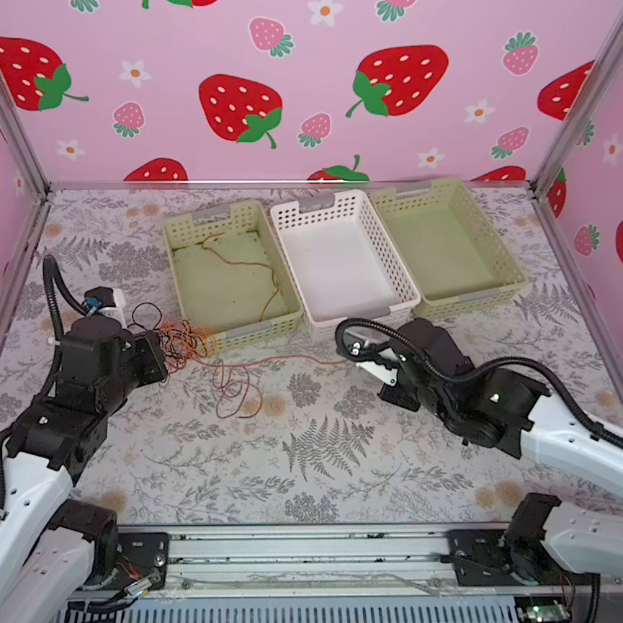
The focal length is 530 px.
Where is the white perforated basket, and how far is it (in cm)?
(341, 267), 108.1 cm
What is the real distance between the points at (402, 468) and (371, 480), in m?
0.055
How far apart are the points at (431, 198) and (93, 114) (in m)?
0.755
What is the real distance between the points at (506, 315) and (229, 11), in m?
0.773
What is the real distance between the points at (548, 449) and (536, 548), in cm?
21.5
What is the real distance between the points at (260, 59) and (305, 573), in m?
0.873
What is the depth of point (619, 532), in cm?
56.7
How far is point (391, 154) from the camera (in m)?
1.216
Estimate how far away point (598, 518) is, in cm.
59.8
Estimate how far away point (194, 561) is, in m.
0.765
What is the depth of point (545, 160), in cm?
122.1
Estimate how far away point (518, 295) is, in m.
1.034
